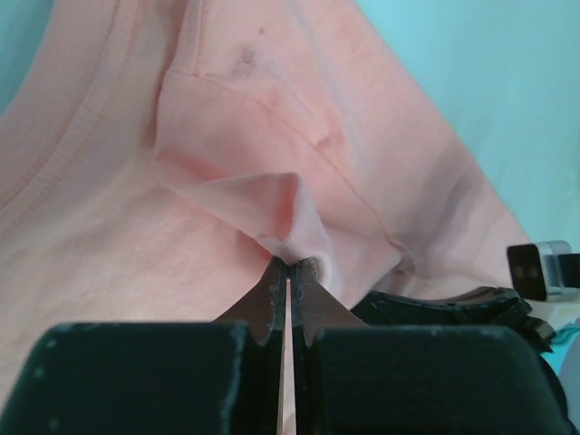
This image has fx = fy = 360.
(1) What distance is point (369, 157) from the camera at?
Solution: 24 cm
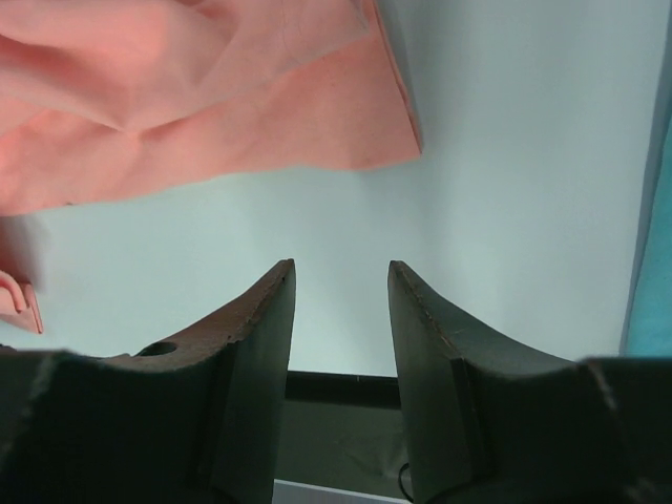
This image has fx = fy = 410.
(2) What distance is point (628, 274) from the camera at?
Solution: 20 cm
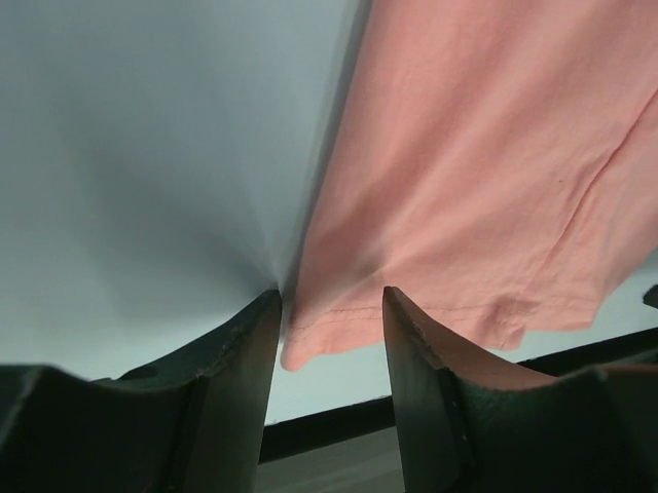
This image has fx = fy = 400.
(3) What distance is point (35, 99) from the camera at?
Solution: 9 cm
